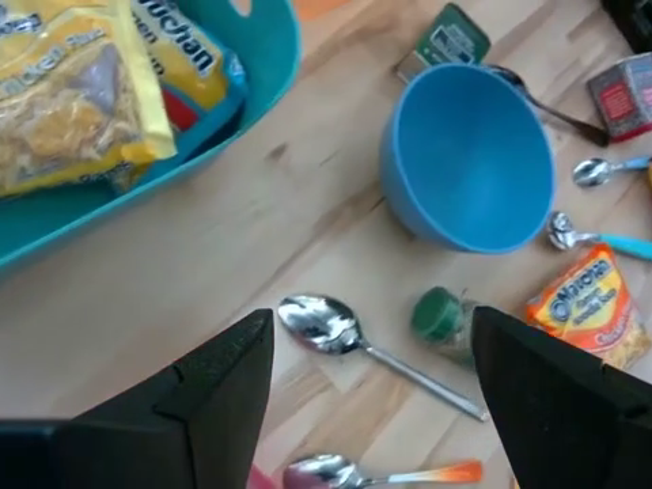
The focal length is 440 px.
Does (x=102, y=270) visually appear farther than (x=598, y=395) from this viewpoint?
Yes

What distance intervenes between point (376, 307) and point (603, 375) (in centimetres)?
28.5

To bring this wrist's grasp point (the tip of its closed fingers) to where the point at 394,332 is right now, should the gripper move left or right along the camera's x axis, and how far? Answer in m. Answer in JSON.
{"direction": "right", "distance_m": 0.043}

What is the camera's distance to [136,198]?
25.2 centimetres

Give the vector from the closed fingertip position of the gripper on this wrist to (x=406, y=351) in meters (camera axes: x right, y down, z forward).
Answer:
(0.053, 0.066, 0.245)

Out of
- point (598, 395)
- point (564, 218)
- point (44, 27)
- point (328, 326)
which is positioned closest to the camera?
point (598, 395)

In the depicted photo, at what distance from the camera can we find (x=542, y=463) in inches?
3.00

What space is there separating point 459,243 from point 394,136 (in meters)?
0.086

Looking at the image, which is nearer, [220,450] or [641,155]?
[220,450]

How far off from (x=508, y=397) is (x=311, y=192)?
0.277 meters

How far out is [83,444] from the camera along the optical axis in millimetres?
39

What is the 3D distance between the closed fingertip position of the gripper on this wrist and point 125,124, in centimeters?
19.2

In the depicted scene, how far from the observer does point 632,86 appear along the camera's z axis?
1.518ft

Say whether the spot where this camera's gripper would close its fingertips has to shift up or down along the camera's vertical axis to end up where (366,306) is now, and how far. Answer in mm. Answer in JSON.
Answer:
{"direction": "down", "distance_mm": 29}

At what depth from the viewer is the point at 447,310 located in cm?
32.8

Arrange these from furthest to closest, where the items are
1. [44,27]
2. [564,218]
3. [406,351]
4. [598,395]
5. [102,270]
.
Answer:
[564,218]
[406,351]
[102,270]
[44,27]
[598,395]

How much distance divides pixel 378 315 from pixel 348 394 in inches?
2.56

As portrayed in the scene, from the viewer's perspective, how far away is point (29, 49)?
22.4cm

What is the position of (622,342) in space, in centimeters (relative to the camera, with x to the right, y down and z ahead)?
(26.6, 8.8, 38.4)

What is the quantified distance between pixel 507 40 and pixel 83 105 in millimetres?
423

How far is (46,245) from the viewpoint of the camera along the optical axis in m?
0.220

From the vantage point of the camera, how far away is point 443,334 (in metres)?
0.330

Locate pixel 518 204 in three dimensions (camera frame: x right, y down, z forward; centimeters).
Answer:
(16.1, -3.3, 36.4)

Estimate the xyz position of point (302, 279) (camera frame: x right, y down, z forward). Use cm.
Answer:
(-1.8, 2.6, 33.4)

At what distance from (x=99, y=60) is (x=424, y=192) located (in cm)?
25.7

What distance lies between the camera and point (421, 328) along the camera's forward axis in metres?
0.340

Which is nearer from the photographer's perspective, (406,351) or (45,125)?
(45,125)
